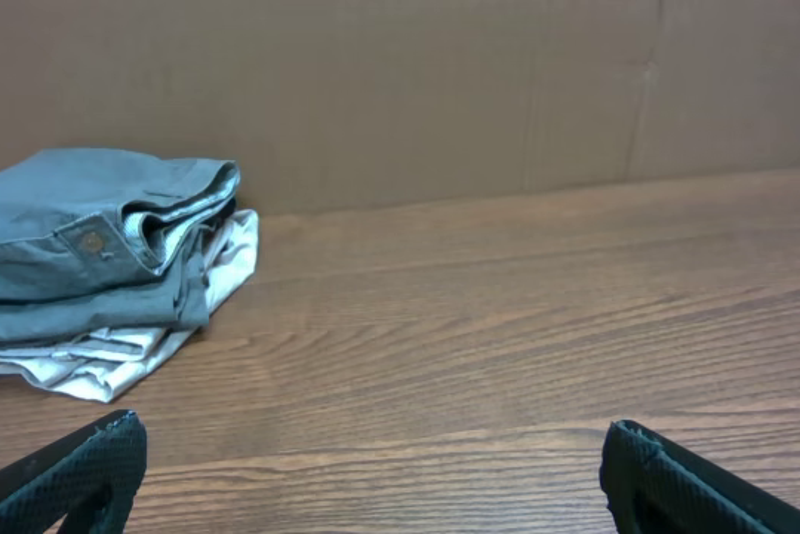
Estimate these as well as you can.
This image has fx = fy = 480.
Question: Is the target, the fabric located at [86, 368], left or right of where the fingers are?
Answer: left

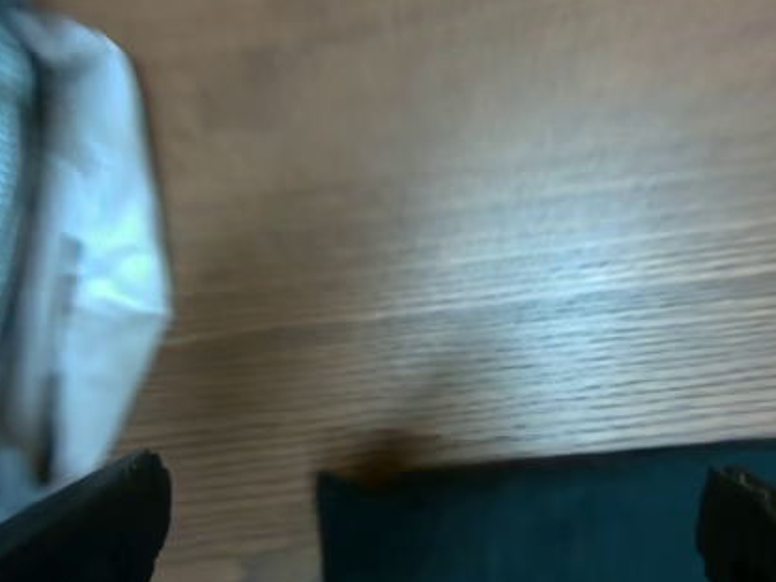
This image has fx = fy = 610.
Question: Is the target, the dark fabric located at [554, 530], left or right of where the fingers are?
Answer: right

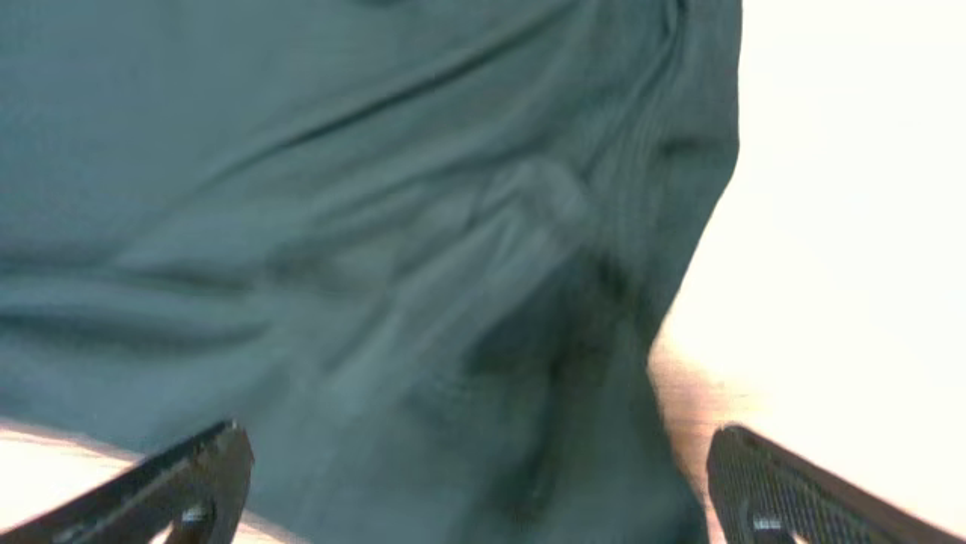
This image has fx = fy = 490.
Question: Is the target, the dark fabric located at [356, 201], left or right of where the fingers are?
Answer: left

